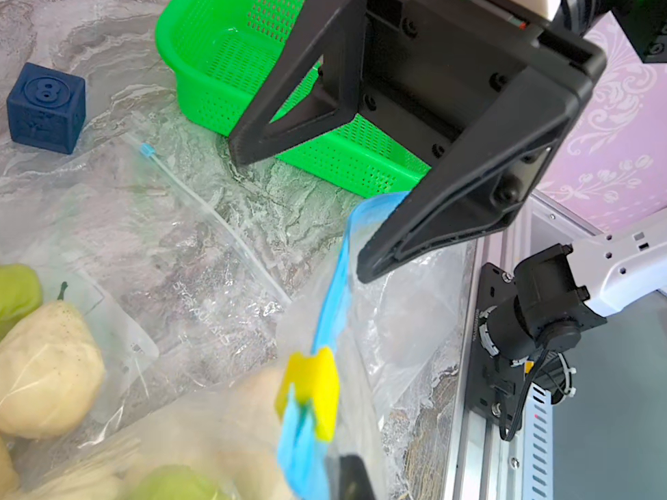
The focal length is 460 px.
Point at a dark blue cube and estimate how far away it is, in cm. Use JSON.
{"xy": [45, 102], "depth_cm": 43.6}
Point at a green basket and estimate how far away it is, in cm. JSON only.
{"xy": [228, 20], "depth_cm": 65.9}
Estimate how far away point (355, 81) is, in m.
0.20
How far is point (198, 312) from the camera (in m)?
0.44
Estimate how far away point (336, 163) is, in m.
0.56
